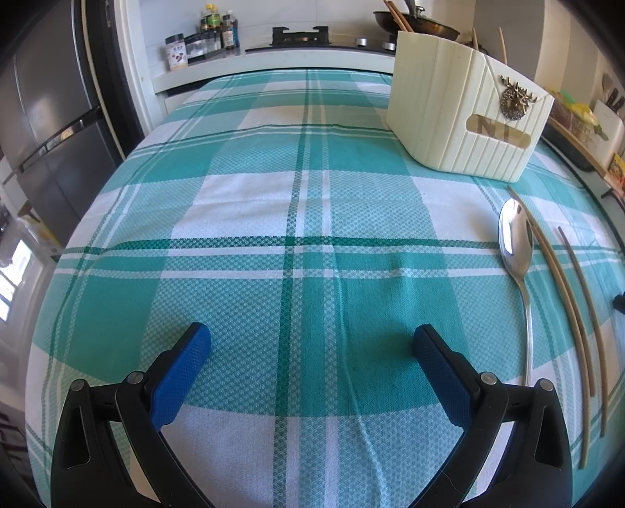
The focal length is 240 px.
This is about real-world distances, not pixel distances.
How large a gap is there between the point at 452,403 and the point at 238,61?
2.221 feet

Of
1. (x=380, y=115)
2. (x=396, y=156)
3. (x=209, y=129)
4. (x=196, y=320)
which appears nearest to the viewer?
(x=196, y=320)

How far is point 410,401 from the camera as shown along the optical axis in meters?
0.090

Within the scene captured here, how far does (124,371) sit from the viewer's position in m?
0.093

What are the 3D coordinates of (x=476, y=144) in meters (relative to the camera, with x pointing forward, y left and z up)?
(0.165, -0.153, 0.105)

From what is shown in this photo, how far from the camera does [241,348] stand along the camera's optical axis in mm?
106

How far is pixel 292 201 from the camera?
164 millimetres

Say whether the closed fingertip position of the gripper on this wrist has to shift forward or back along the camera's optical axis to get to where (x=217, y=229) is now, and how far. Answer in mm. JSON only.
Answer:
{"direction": "forward", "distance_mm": 18}

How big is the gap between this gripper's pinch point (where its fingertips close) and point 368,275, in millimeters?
41

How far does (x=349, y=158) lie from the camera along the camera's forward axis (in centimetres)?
20.1

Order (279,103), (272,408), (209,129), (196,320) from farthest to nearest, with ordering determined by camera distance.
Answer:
(279,103) → (209,129) → (196,320) → (272,408)

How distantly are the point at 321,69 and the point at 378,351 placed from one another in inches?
23.49

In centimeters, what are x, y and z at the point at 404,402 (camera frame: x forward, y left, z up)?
(9.0, -4.3, -6.6)

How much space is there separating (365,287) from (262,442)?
0.306 feet

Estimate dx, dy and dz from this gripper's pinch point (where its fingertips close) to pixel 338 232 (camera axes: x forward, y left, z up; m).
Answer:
(0.018, -0.017, 0.051)

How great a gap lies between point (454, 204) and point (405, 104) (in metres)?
0.118

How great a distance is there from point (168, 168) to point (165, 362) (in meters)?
0.202

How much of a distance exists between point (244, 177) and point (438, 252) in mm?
154

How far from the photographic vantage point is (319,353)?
10.6 centimetres

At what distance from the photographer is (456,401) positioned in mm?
62

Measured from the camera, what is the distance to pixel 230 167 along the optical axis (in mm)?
192

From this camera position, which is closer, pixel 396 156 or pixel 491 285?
pixel 491 285

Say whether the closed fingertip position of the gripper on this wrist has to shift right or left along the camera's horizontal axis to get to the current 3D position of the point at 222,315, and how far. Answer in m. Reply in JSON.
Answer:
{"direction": "left", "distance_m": 0.045}

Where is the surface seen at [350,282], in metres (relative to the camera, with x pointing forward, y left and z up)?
(0.128, -0.022, -0.013)

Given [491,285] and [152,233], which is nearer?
[491,285]

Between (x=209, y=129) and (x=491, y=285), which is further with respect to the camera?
(x=209, y=129)

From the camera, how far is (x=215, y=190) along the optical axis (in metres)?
0.175
